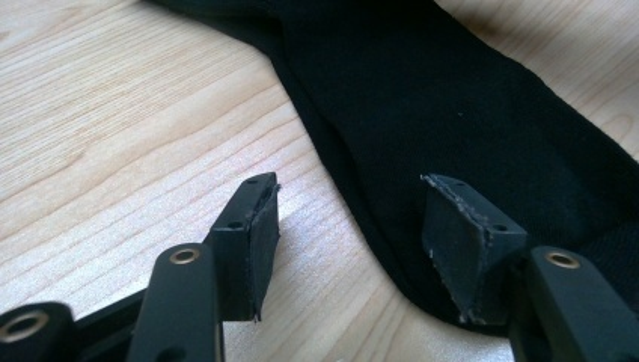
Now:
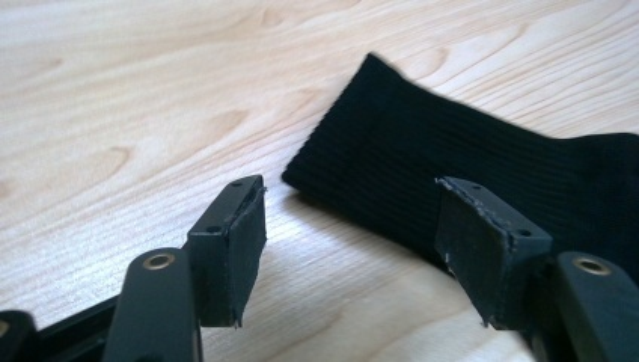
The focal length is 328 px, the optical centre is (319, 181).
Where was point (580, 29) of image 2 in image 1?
out of view
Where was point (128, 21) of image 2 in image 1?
out of view
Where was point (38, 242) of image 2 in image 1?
out of view
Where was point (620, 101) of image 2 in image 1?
out of view
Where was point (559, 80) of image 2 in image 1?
out of view
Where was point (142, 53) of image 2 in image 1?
out of view
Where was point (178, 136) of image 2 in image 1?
out of view
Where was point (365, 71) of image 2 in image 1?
out of view
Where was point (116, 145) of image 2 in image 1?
out of view
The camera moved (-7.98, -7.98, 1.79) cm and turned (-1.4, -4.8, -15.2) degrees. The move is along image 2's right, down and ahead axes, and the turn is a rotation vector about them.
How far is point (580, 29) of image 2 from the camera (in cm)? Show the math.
Match in image 1: out of view, so can't triangulate
Estimated depth ≈ 20.4 cm
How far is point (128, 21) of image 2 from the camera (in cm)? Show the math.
Match in image 1: out of view, so can't triangulate
Estimated depth ≈ 17.0 cm
